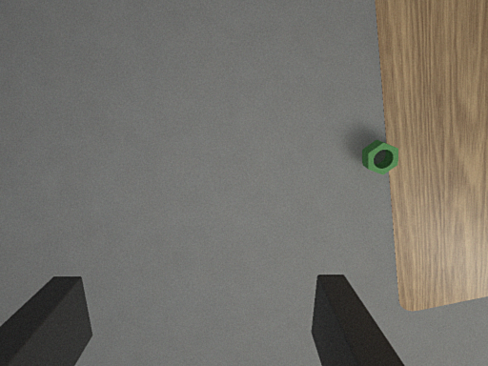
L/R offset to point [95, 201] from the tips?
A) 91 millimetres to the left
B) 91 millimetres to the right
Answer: A) 91 millimetres to the left
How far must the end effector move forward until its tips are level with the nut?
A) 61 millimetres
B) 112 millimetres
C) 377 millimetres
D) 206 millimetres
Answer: B) 112 millimetres
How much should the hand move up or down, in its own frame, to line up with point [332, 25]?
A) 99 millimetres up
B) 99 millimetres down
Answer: A) 99 millimetres up
